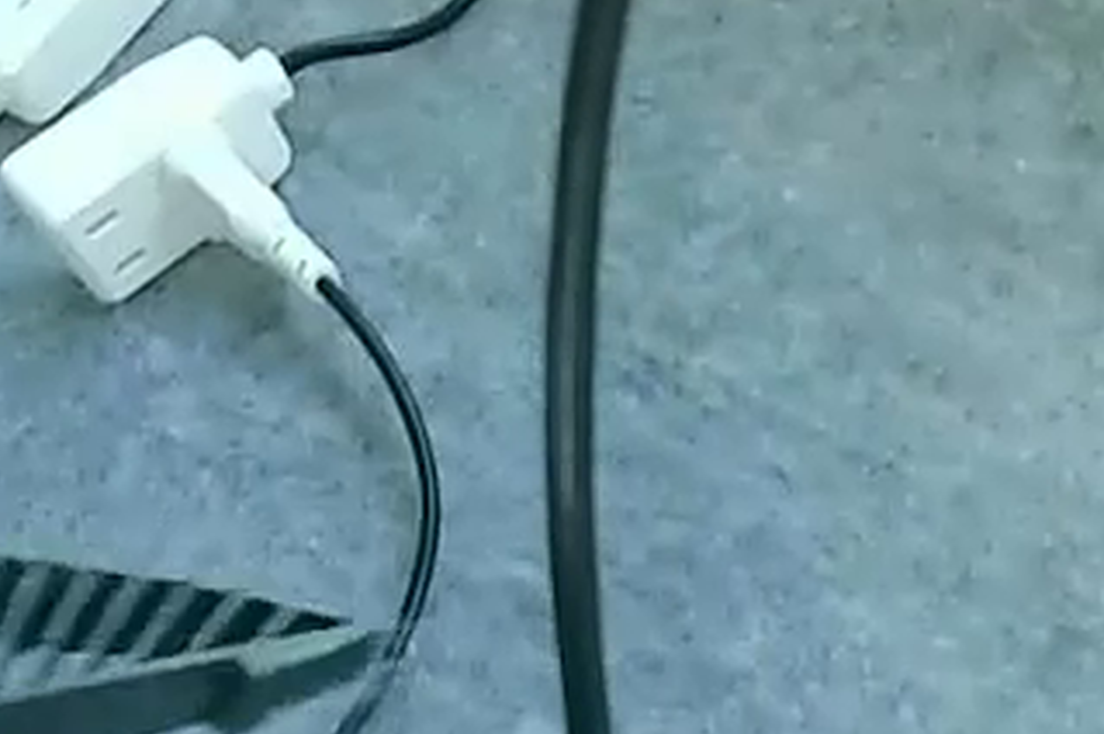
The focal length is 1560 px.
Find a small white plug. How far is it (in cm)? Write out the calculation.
Position in the image: (98, 185)
Endpoints: (54, 240), (284, 80)
Apparent span = √((284 - 54)² + (240 - 80)²) = 280 px
True span ≈ 5.1 cm
Depth = focal length · true span / apparent span = 1560 · 5.1 / 280 = 28.4 cm
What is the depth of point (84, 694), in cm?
15.0
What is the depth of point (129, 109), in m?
0.283
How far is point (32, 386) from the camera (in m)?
0.295
